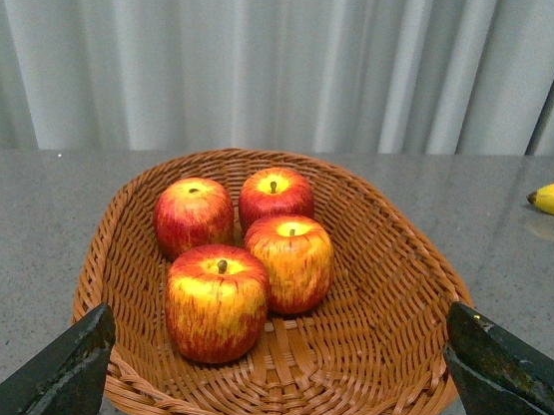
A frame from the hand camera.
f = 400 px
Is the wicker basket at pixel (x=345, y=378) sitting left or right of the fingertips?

Right

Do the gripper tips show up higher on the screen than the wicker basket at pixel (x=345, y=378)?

Yes

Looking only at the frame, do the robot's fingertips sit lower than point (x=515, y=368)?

No

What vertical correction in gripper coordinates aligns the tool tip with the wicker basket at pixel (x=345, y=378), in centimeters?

Down by 13.7 cm

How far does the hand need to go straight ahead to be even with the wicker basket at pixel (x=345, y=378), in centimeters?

Around 8.8 cm

